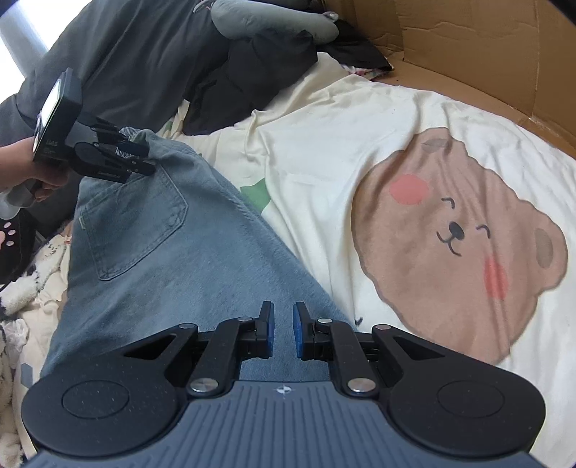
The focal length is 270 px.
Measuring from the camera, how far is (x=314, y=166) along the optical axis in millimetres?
276

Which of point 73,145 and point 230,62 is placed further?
point 230,62

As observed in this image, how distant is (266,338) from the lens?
9.5 cm

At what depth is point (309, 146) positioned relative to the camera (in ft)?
0.965

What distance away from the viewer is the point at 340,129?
0.302m

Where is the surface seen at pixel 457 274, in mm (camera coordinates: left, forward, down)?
(-129, 179, 21)

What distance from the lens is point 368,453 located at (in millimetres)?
38

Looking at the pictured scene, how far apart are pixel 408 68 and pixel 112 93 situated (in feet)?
2.096

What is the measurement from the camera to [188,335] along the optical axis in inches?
3.27

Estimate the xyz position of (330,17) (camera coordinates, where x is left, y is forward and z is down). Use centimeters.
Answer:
(-8.9, 42.4, -50.0)

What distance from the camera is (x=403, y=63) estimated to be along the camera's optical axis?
438 millimetres

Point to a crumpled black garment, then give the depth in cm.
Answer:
(245, 79), 36.4 cm

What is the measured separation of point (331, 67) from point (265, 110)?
13.5 cm

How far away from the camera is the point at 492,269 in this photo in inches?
6.59

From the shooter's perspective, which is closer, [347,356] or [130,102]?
[347,356]

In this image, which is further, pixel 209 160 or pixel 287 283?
pixel 209 160

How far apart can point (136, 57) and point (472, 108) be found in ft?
2.099

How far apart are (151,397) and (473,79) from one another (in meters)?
0.543
